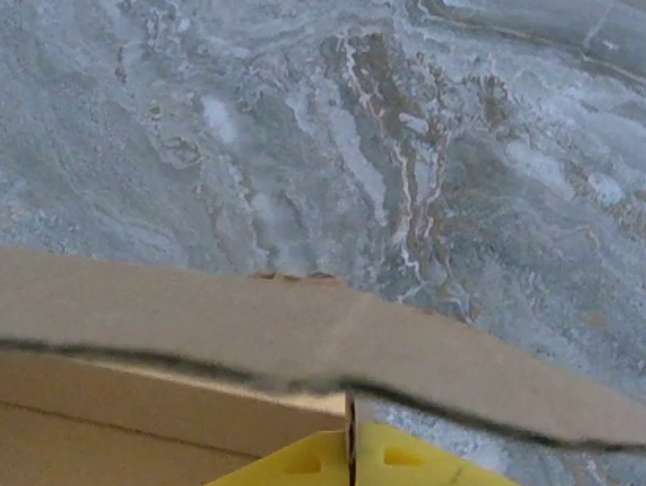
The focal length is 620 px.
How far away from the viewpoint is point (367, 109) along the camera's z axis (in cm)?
30.5

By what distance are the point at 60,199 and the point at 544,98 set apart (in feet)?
0.787

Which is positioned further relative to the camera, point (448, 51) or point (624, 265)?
point (448, 51)

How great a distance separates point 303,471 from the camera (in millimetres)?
80

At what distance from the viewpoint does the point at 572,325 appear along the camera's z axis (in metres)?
0.249

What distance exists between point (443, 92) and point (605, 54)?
0.088m

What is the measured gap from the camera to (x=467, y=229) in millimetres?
271

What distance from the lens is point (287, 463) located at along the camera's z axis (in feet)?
0.266

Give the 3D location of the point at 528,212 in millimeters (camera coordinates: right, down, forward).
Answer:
(92, -14, 273)

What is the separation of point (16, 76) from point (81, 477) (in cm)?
22.5

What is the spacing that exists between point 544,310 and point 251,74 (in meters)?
0.186

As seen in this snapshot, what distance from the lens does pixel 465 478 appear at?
0.246 feet

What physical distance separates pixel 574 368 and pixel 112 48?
282 millimetres

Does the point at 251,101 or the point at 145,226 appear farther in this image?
the point at 251,101

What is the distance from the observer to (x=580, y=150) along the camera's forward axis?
0.935 feet

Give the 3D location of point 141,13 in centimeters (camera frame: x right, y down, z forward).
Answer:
(-10.3, -13.0, 34.7)

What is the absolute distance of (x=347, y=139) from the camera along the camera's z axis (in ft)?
0.978

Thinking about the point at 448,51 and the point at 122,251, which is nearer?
the point at 122,251

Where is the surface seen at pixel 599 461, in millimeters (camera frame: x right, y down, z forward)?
(103, 81, 225)

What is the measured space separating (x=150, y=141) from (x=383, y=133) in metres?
0.115

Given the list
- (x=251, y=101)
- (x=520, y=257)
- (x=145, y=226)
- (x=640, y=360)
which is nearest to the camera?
(x=640, y=360)

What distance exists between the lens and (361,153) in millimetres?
294

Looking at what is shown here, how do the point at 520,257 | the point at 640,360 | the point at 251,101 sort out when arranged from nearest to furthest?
the point at 640,360
the point at 520,257
the point at 251,101
